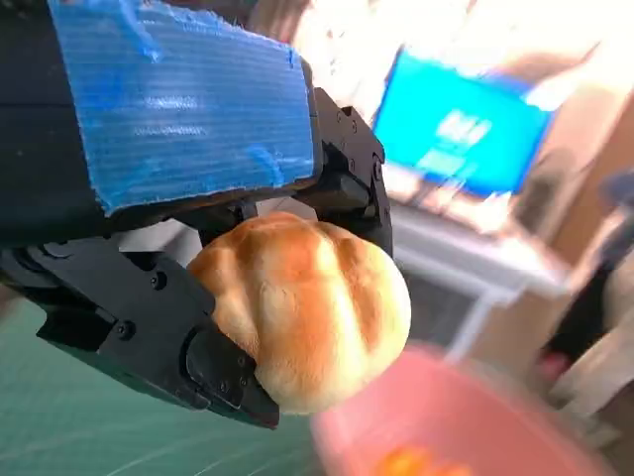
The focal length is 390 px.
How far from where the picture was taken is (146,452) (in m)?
0.27

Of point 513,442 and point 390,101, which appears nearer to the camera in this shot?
point 513,442

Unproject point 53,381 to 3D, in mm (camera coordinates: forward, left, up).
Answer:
(303, 206, -111)

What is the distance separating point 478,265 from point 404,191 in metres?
0.35

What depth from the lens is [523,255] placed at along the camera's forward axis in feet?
4.02

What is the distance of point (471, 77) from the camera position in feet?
3.90

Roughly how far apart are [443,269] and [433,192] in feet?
1.01

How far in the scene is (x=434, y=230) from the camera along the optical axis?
1134 millimetres

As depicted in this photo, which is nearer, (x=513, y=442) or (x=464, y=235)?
(x=513, y=442)

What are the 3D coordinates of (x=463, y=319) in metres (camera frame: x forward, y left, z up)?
(1.306, -0.497, -0.267)

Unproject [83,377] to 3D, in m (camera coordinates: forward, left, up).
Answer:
(0.315, 0.190, -0.112)

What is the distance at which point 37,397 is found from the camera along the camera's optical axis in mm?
285

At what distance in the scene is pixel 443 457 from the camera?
308mm

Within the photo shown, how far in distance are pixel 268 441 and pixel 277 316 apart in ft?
0.87

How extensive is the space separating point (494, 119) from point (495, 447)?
45.90 inches

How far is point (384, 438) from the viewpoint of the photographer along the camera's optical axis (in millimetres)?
313

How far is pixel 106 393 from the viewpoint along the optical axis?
0.31m

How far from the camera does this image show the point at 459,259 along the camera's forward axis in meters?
1.12

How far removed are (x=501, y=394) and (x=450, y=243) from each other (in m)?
0.82

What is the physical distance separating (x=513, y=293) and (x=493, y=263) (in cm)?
10.9

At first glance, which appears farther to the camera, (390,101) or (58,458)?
(390,101)
